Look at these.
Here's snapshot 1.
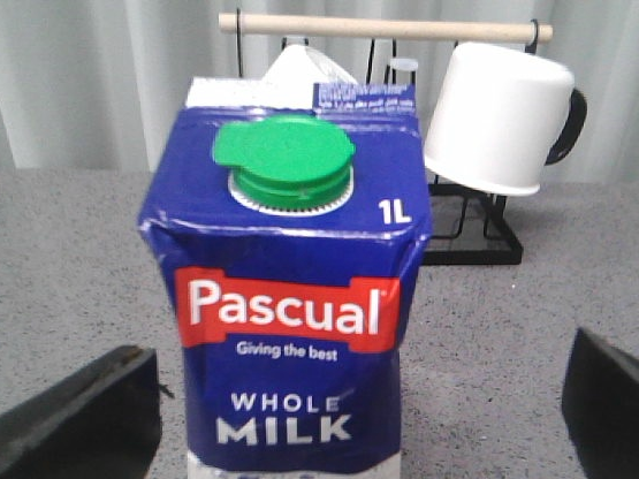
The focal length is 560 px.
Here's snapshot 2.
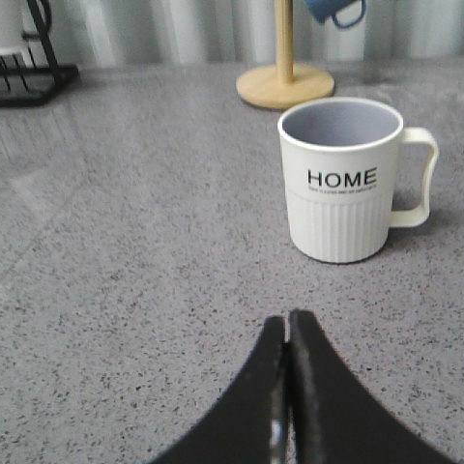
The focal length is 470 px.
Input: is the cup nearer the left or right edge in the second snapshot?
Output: right
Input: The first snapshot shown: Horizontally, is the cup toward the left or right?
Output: right
